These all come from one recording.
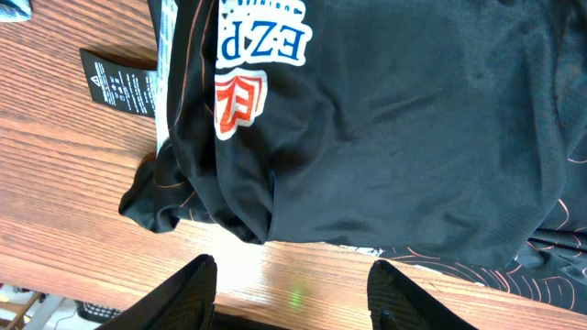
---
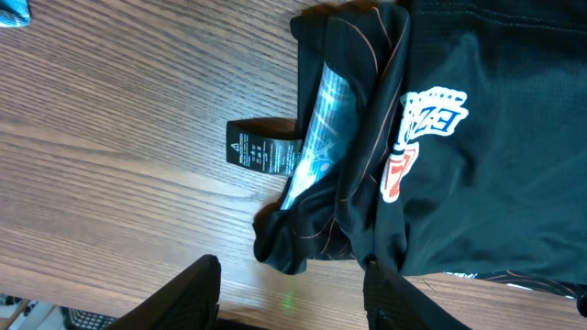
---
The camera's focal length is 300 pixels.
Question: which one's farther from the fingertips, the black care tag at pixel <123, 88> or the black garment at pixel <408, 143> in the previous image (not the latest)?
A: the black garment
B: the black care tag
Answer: B

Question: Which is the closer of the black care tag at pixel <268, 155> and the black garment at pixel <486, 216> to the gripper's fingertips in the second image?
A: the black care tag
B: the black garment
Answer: A

